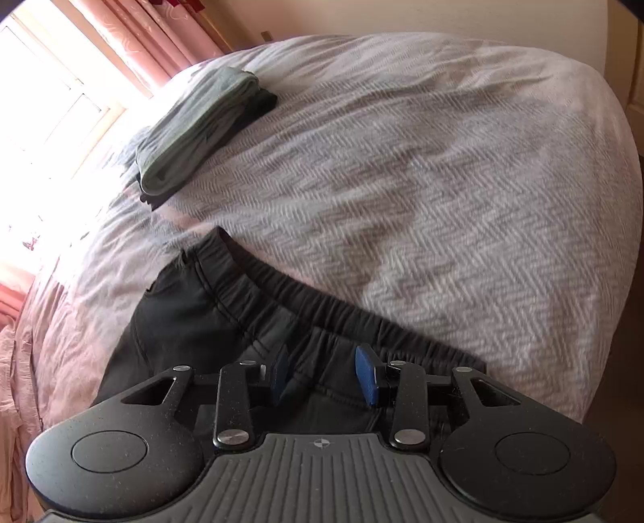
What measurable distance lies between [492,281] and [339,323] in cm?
12.3

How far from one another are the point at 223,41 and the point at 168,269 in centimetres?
194.7

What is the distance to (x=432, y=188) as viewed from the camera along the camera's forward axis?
0.26 m

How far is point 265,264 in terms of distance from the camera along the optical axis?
0.30m

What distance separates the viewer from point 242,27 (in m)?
1.40

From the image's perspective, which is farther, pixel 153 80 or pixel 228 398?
pixel 153 80

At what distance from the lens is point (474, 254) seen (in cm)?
21.3

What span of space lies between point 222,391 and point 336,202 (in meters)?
0.25

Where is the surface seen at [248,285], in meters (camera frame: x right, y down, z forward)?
(-0.065, 0.010, 0.281)

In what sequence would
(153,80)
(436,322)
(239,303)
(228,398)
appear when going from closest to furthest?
(228,398) → (436,322) → (239,303) → (153,80)

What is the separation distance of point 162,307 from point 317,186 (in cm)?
22.6

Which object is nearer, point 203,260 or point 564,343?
point 564,343

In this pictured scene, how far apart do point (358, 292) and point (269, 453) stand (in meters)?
0.20

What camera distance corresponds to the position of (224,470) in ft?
0.15

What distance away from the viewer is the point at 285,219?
1.054ft

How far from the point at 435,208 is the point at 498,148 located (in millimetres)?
96

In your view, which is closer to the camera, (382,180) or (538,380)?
(538,380)

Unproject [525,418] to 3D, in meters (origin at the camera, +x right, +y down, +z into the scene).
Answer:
(0.051, 0.035, 0.054)

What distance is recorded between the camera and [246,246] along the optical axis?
332mm

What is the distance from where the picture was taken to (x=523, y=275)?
0.596 ft

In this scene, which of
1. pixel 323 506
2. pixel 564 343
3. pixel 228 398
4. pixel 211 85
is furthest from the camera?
pixel 211 85

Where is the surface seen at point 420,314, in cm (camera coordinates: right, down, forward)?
(7.8, 3.0, 21.7)

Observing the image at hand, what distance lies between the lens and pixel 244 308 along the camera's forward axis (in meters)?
0.27
